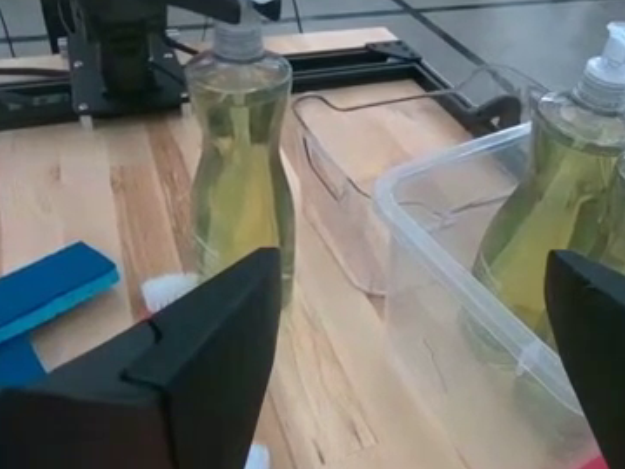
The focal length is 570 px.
Which one is the hand closer to, the blue sponge at pixel (18, 302) or the bottle at pixel (239, 75)? Answer: The fingertips lie closer to one of the blue sponge at pixel (18, 302) and the bottle at pixel (239, 75): the bottle.
